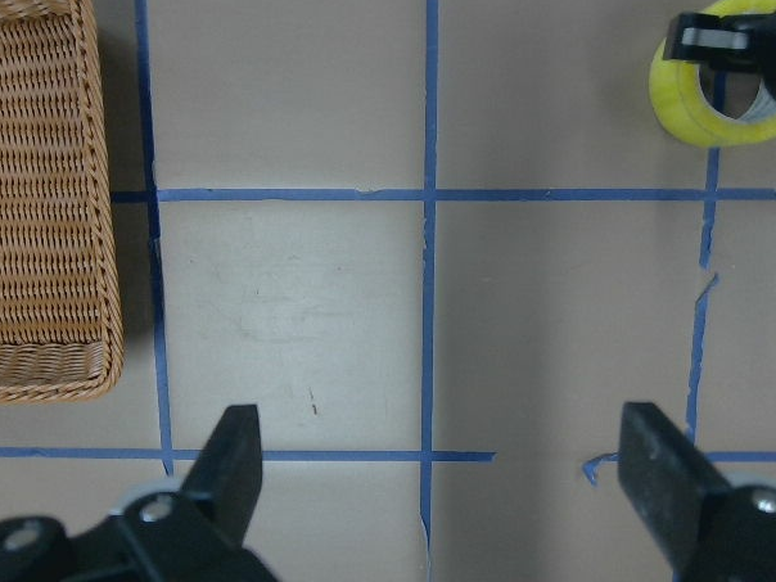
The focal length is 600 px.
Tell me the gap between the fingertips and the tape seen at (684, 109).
That's about 395 millimetres.
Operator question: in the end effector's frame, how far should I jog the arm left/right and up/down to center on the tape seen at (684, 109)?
Move the gripper 199 millimetres right and 97 millimetres up.
